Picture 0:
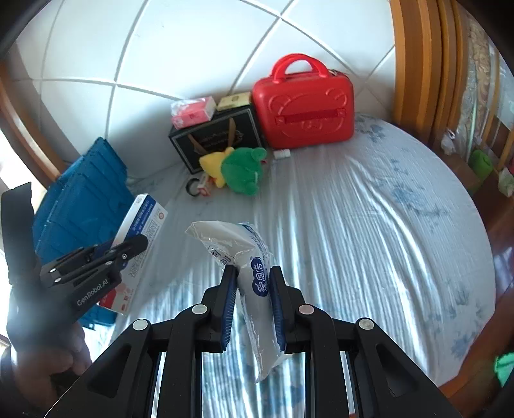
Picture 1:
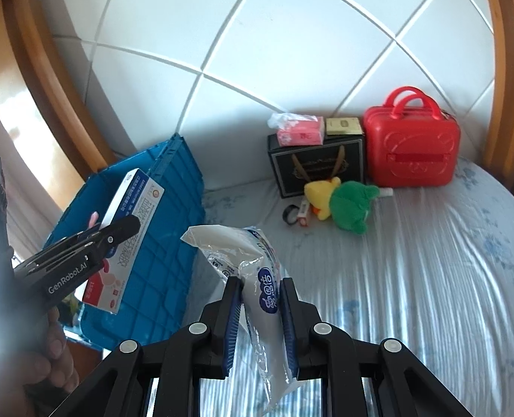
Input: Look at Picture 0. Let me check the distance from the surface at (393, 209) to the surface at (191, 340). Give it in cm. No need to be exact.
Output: 51
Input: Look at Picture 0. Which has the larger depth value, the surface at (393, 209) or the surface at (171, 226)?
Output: surface at (171, 226)
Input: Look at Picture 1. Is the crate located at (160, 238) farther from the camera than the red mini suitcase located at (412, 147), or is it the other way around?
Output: red mini suitcase
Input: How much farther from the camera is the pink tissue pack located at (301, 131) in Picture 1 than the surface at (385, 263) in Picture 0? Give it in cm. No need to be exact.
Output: 23
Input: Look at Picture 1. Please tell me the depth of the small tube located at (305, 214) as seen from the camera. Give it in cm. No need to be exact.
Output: 62
